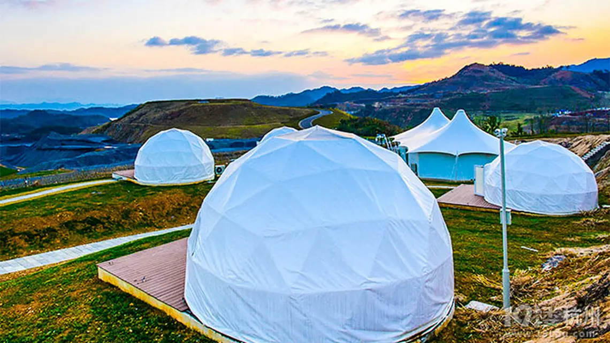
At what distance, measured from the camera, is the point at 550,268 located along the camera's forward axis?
976cm

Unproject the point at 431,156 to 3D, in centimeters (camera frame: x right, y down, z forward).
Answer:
(874, -105, 2638)

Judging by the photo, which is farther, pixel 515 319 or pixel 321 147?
pixel 321 147

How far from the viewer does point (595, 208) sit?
51.9 feet

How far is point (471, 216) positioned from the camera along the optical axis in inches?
622

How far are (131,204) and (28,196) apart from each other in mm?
5807

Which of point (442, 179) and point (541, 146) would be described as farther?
point (442, 179)

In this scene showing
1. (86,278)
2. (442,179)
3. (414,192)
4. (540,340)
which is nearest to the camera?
(540,340)

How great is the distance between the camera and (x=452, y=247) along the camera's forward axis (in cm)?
1188

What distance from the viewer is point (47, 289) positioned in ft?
32.2

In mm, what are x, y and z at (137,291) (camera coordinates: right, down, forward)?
(-3756, 2686, 8578)

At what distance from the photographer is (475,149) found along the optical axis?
2484 cm

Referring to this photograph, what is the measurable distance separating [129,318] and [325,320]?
428 centimetres

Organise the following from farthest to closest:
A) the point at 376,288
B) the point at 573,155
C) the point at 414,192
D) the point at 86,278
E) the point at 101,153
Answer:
the point at 101,153 → the point at 573,155 → the point at 86,278 → the point at 414,192 → the point at 376,288

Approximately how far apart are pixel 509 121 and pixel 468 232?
57241mm

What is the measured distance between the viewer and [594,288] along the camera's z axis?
20.4 feet

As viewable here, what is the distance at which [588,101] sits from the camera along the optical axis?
79.1m

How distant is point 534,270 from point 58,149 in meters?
50.7

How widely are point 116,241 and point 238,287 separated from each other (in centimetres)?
1156

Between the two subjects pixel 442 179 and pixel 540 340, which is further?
pixel 442 179

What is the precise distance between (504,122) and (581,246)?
56.4 metres

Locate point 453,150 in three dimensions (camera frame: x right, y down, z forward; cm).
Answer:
(975, -135, 2508)

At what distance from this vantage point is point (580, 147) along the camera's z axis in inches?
1059
